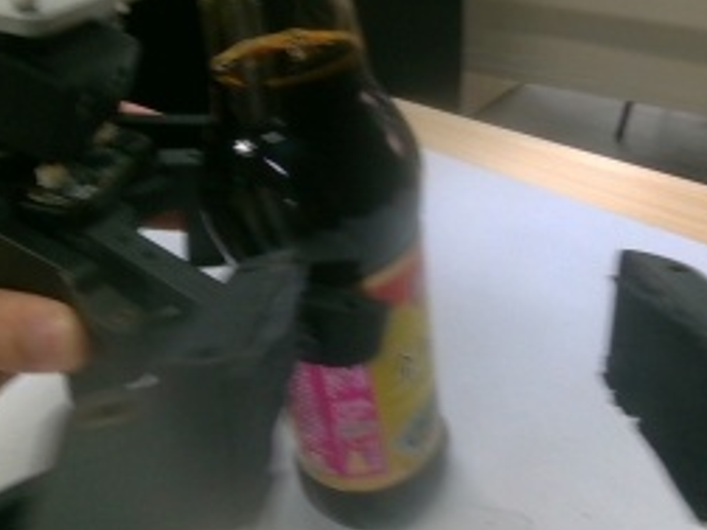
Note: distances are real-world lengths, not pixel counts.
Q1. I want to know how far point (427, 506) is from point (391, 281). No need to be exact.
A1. 127 mm

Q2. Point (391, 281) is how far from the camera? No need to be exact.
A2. 176 mm

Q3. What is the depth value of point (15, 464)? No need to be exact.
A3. 311 mm

